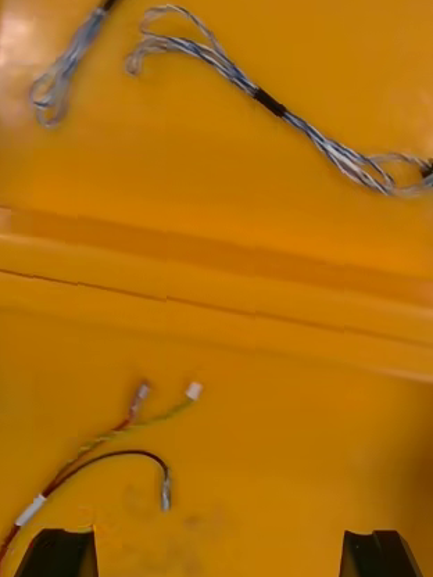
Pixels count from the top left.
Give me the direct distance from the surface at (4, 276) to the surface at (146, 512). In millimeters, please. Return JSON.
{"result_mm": 158}
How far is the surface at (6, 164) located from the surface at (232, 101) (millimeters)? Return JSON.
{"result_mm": 115}
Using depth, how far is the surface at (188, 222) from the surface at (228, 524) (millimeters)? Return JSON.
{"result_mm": 165}
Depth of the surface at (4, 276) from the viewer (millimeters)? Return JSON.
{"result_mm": 213}
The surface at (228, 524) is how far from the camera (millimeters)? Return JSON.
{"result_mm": 299}
